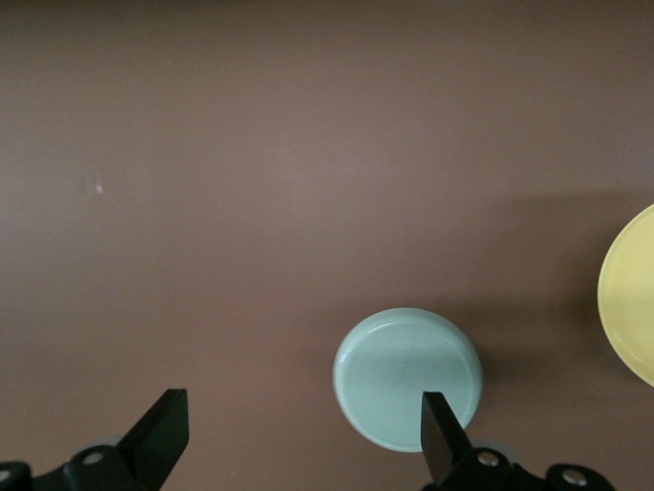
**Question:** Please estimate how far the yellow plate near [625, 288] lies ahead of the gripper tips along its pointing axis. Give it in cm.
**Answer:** 25.9 centimeters

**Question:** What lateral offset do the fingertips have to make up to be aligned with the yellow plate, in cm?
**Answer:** right 32.7 centimeters

